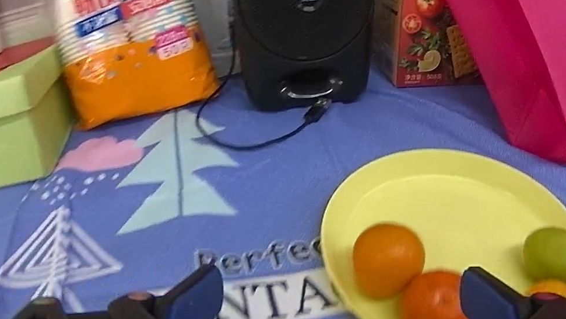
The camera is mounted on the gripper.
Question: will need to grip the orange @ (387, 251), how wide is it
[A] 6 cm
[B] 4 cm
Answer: [B]

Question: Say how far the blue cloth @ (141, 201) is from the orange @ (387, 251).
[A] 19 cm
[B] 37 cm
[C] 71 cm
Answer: [A]

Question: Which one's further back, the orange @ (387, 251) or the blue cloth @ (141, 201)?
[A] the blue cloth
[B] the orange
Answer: [A]

